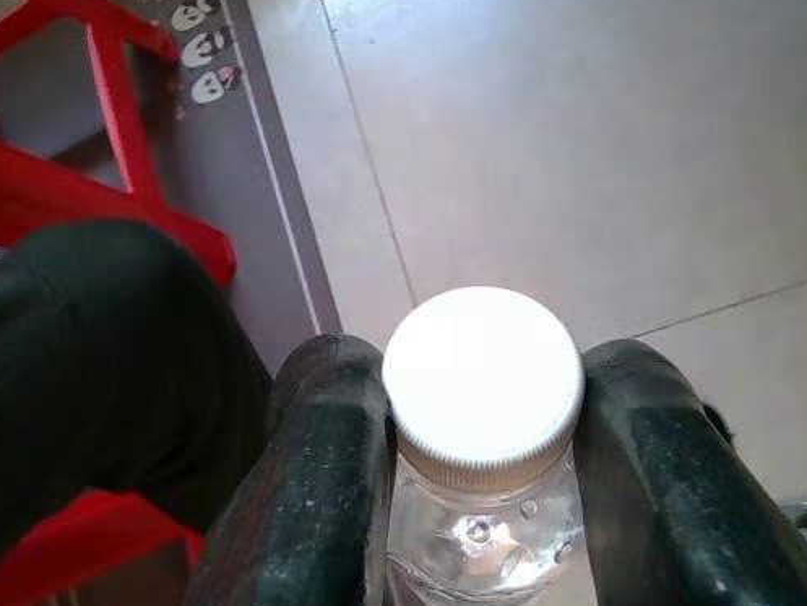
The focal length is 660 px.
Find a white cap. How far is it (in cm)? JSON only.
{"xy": [481, 367], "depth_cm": 8.9}
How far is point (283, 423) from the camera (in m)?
0.07
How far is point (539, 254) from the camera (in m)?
0.67
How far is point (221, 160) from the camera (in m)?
0.80
